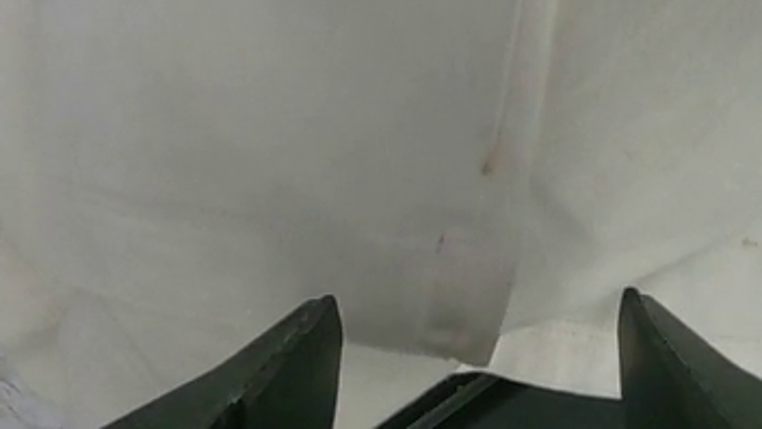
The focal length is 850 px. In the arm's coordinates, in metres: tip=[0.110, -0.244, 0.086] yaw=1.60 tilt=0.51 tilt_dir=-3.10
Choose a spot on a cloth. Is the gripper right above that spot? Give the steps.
Cloth: pixel (468, 14)
Where the gripper would land: (481, 180)
Gap right in the image ≈ -0.001 m
Gap up in the image ≈ 0.047 m
Image right, in the arm's axes = (cos(yaw), sin(yaw)) = (cos(1.60), sin(1.60)) = (-0.029, 1.000)
Image up, in the arm's axes = (-sin(yaw), cos(yaw)) = (-1.000, -0.029)
Move = gap right · image right + gap up · image up = -0.001 · (-0.029, 1.000) + 0.047 · (-1.000, -0.029) = (-0.047, -0.002) m
New position = tip + move = (0.110, -0.244) + (-0.047, -0.002) = (0.063, -0.246) m
Length of the move = √((-0.047)² + (-0.002)²) = 0.047 m
Lined up (within 0.02 m)? 0.047 ≥ 0.02, so no
